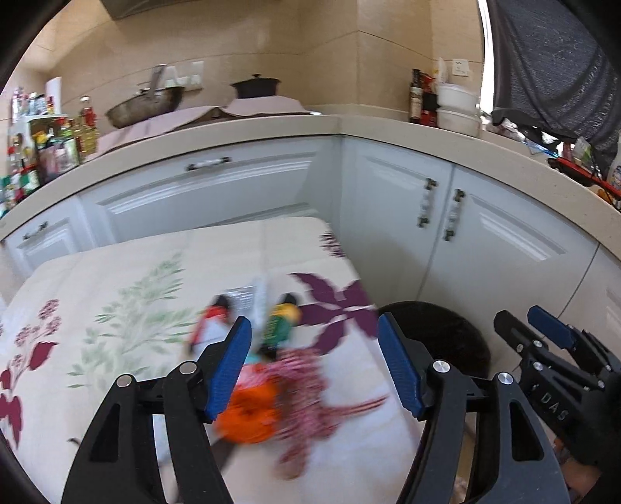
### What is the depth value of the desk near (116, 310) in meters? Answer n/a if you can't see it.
0.221 m

